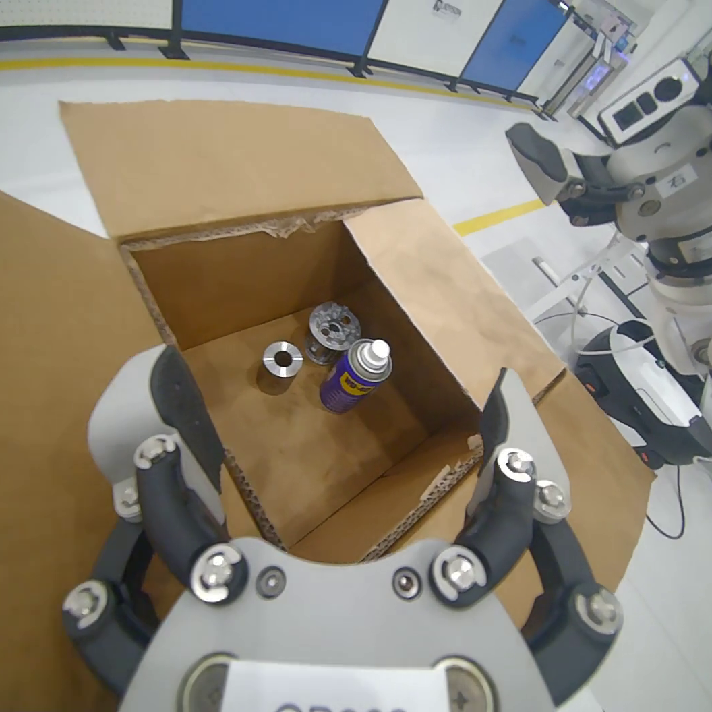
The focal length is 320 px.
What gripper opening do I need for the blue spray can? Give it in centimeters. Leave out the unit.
4.2
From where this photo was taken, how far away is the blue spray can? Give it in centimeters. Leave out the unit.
29.4
